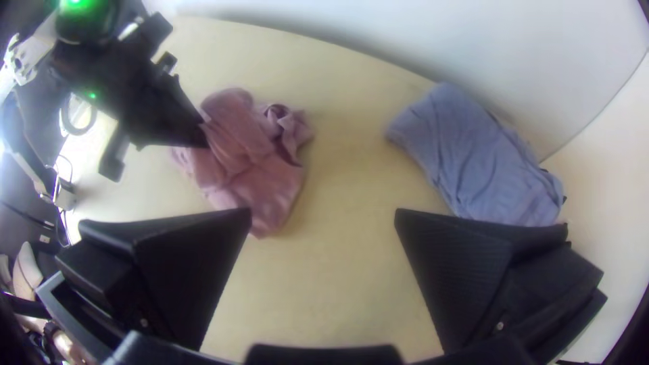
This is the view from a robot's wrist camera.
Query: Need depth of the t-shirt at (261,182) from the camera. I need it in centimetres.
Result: About 29.9 centimetres.
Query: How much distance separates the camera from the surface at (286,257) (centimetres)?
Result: Looks like 29.3 centimetres.
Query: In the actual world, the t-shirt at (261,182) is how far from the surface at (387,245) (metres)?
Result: Close to 0.193 metres.
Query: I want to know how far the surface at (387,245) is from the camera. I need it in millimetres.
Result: Maybe 297 millimetres.
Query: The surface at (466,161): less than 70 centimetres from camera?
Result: Yes.
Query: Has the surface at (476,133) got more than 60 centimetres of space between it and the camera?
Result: No.
